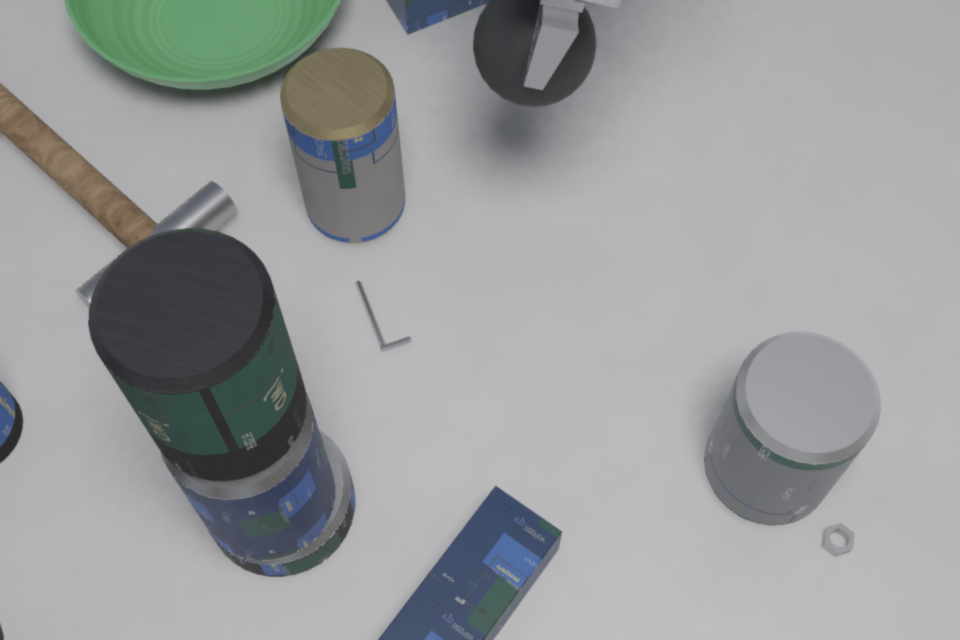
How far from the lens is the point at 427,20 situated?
0.86 metres

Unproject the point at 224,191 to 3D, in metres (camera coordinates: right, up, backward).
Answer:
(-0.164, 0.082, -0.777)

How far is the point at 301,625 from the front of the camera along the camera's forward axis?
26.62 inches

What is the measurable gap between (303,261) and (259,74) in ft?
0.42

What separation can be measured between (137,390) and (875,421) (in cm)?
36.4

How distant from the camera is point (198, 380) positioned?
0.47 meters

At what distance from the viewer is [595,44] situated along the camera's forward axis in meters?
0.65

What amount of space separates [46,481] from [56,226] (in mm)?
177

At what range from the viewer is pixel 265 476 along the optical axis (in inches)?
22.17

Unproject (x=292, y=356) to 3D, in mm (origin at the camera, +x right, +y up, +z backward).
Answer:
(-82, -16, -531)

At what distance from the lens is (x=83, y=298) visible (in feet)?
2.46

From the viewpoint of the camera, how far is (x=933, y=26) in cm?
87.2

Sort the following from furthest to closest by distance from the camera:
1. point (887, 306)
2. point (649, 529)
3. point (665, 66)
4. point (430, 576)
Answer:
1. point (665, 66)
2. point (887, 306)
3. point (649, 529)
4. point (430, 576)

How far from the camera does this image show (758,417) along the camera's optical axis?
0.61 m

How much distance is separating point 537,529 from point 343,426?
14.1 centimetres

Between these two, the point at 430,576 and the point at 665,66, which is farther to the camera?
the point at 665,66

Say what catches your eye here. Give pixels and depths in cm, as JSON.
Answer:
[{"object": "hex key", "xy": [375, 323], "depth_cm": 75.8}, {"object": "can", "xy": [790, 427], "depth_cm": 61.2}]

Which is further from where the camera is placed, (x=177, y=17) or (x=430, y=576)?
(x=177, y=17)
